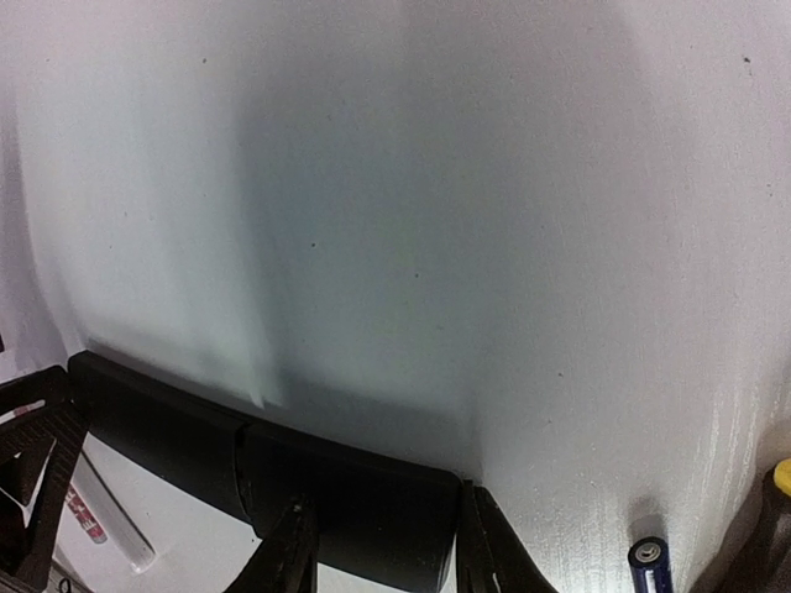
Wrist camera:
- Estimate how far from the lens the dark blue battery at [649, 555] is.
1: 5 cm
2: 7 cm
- 2
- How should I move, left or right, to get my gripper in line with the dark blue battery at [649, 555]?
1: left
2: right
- 2
